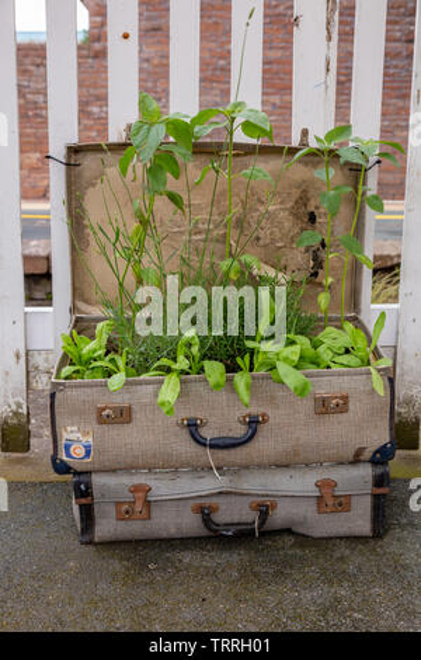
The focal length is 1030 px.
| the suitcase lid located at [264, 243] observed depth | 210.2 cm. |
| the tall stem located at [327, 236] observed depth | 195.4 cm. |
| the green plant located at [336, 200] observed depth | 185.2 cm. |
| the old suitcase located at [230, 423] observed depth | 177.7 cm. |
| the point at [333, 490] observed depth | 181.4 cm. |
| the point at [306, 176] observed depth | 208.1 cm. |
